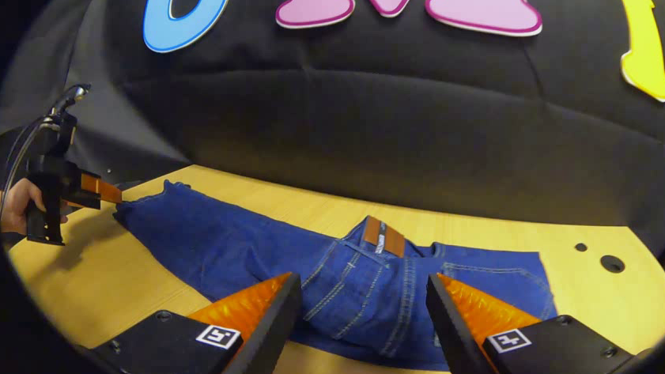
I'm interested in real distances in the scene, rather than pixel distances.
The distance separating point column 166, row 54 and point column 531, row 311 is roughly 81.8 cm.
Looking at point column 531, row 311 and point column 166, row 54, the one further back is point column 166, row 54.
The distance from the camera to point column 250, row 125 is 47.0 cm.
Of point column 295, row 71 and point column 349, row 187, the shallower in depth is point column 295, row 71.
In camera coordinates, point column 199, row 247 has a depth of 31.0 cm.
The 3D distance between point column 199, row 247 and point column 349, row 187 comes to 29.0 cm.
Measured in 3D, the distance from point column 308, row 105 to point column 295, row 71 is 6.8 cm.
